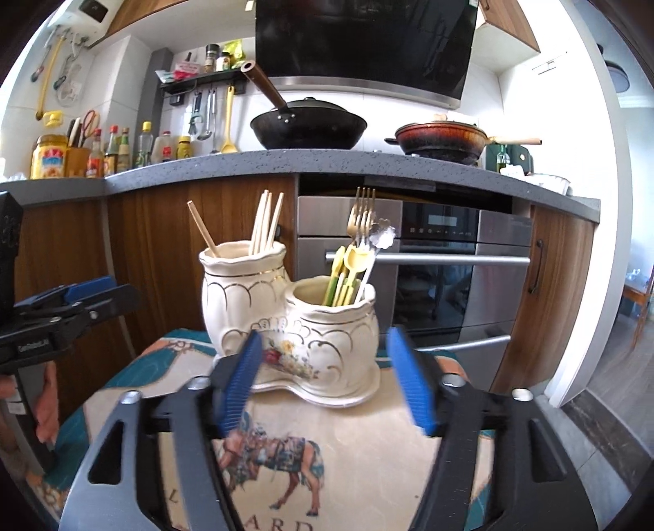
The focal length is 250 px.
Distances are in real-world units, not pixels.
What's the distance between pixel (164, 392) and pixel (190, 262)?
12.2in
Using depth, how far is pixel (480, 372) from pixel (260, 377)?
26.0in
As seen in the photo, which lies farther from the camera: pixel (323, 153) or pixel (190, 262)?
pixel (190, 262)
